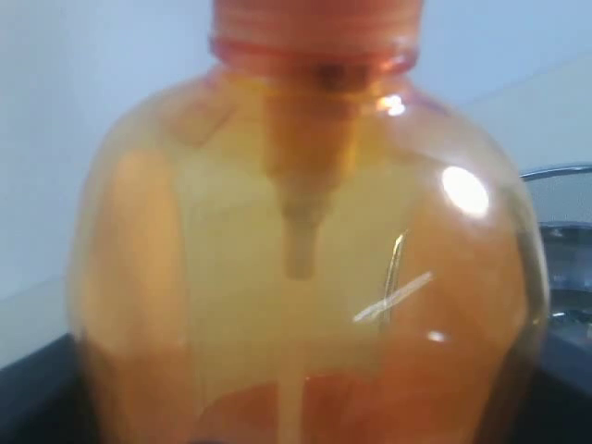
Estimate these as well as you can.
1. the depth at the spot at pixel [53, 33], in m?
0.378 m
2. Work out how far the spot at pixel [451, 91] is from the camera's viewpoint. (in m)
0.548 m
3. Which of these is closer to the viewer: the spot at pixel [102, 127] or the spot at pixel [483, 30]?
the spot at pixel [102, 127]
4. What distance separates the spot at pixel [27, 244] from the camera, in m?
0.450 m
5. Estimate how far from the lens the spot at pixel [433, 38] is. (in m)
0.503 m
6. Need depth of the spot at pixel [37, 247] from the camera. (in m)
0.456 m
